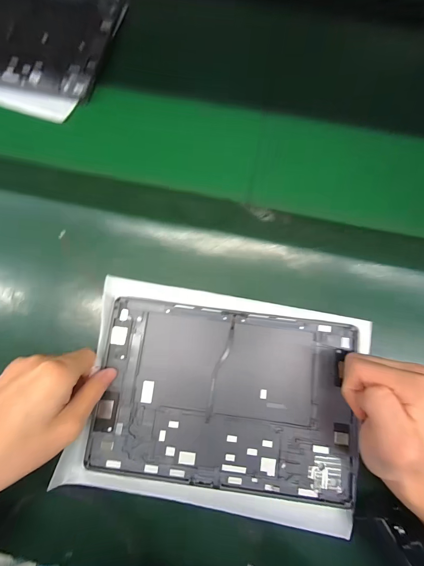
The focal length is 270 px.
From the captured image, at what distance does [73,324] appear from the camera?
0.303m

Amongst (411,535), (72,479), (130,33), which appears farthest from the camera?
(130,33)

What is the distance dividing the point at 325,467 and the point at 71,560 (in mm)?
252

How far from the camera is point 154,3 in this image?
0.394 meters

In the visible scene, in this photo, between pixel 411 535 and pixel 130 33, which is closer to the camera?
pixel 411 535

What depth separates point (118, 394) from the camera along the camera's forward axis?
277 mm

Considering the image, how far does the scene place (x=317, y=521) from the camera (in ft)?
0.863

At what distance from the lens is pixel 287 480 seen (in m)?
0.261

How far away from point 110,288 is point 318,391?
0.236 meters

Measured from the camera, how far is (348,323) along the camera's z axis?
0.285m

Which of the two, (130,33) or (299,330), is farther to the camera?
(130,33)

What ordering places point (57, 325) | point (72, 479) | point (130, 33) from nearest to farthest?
point (72, 479) → point (57, 325) → point (130, 33)

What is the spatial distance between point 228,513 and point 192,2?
2.194 feet

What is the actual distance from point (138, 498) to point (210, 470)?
78 millimetres

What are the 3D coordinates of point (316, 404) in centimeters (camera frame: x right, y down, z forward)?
(10.5, 12.1, 27.4)

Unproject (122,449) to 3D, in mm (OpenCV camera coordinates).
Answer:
(-87, 161, 267)

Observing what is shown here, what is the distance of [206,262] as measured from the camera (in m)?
0.310

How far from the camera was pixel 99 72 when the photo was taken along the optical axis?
1.187ft

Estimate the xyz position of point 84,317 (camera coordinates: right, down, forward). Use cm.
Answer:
(-14.1, 3.9, 30.5)

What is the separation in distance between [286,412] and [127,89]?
0.499 meters

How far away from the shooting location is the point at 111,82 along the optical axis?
407 millimetres

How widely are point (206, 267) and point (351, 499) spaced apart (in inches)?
10.27
